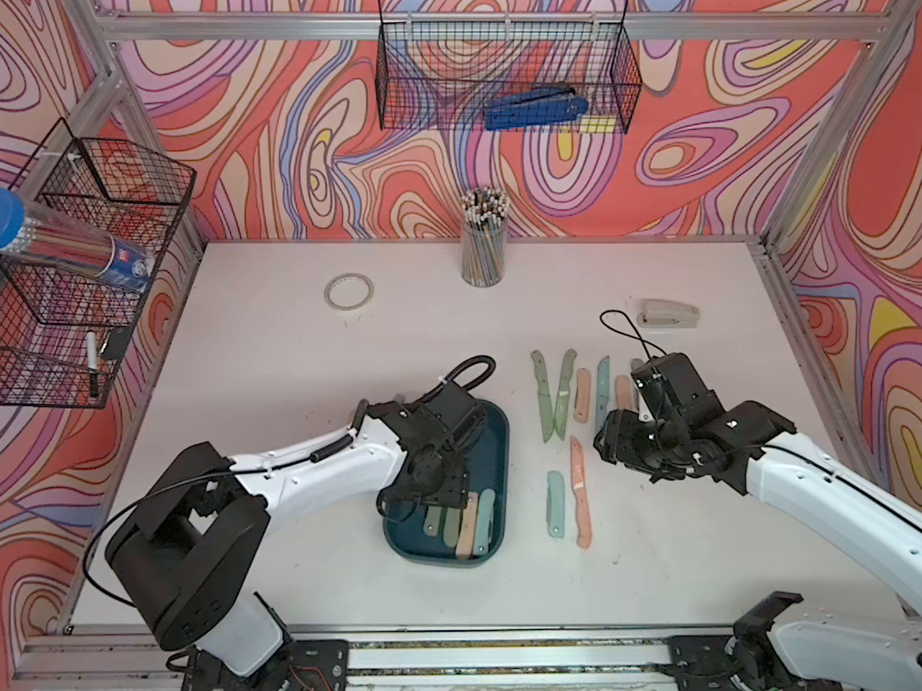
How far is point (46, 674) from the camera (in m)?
0.76
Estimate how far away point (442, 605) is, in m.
0.80
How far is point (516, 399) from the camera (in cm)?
99.7
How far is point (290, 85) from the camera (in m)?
1.01
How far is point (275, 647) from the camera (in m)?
0.64
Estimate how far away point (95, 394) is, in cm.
69.6
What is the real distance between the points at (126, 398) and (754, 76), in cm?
118.6
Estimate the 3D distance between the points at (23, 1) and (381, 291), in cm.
66.8
